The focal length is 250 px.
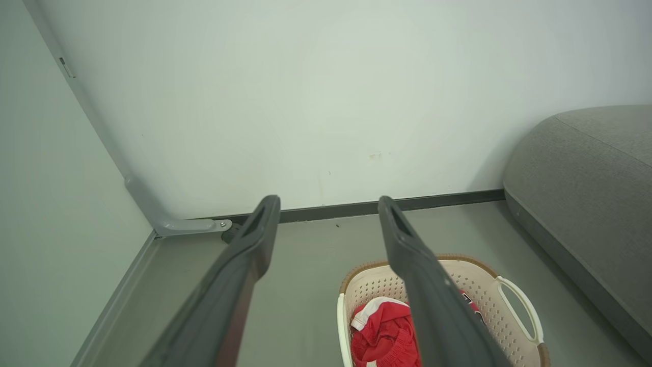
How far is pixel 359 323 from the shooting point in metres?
0.456

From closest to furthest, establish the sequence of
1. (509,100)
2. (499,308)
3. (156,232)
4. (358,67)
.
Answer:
(499,308) < (358,67) < (509,100) < (156,232)

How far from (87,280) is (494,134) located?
0.984 metres

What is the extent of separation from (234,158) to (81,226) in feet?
1.086

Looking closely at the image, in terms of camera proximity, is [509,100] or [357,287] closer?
[357,287]

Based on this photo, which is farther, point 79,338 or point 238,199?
point 238,199

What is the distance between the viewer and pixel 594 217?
442 mm

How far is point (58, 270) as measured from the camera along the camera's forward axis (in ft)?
1.330

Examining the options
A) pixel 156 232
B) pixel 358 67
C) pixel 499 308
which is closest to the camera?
pixel 499 308

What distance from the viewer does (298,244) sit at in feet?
2.259

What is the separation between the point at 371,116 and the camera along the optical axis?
0.583m

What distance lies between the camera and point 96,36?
43.5cm

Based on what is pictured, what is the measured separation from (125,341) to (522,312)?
86.1 centimetres

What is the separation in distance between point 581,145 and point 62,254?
101.4 cm

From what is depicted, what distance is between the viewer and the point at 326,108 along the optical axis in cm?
56.4

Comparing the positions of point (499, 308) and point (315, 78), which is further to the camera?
point (315, 78)

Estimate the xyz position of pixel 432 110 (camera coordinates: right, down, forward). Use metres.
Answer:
(0.253, -0.199, 0.585)

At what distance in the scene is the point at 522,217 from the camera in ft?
2.036

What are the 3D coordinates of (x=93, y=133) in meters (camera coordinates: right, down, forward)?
(-0.492, -0.127, 0.496)

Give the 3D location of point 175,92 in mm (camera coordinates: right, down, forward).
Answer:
(-321, -216, 512)

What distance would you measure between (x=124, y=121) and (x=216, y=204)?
291mm

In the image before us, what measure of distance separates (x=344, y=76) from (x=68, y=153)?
561 mm

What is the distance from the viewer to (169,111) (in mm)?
534
